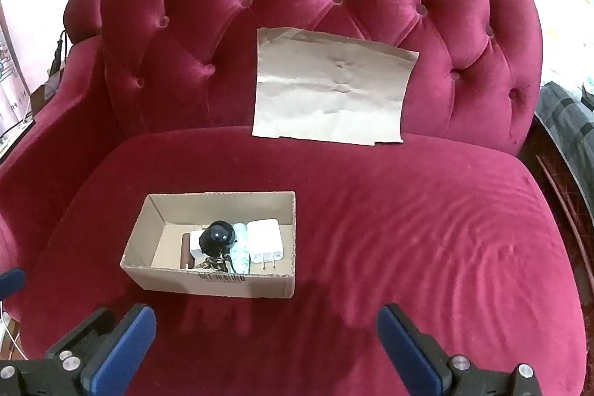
The gripper's maximum opening is 1 inch. Is the white plug adapter too wide to go between the fingers?
A. No
B. Yes
B. Yes
The open cardboard box at [142, 272] is where the pale bottle has to end up. Which way does it move, left or right?
A. right
B. left
B. left
Please say whether the white plug adapter appears left or right of the open cardboard box at [142, 272] in the photo.
A. left
B. right
B. right
So if the black round gadget at [218, 234] were to go to where the pale bottle at [241, 253] is, what's that move in the camera's left/right, up/down and forward/back?
A. 1.1 inches right, 1.0 inches up, 0.5 inches forward
B. 1.1 inches right, 1.0 inches down, 0.5 inches forward
C. 1.1 inches left, 1.0 inches down, 0.5 inches forward
D. 1.1 inches left, 1.0 inches up, 0.5 inches forward
B. 1.1 inches right, 1.0 inches down, 0.5 inches forward
